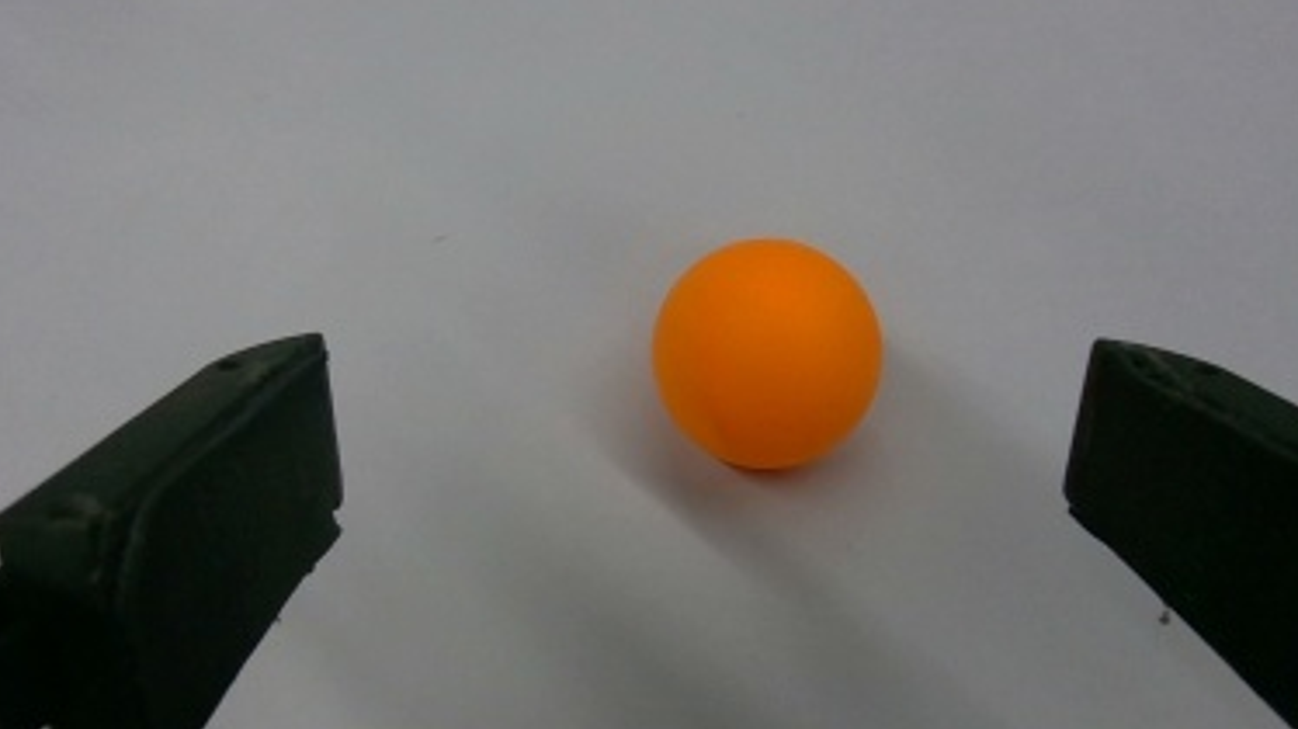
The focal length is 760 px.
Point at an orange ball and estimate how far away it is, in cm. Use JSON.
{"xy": [768, 331], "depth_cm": 11.9}
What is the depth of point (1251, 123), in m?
0.197
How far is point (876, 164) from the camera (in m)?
0.184
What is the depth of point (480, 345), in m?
0.156
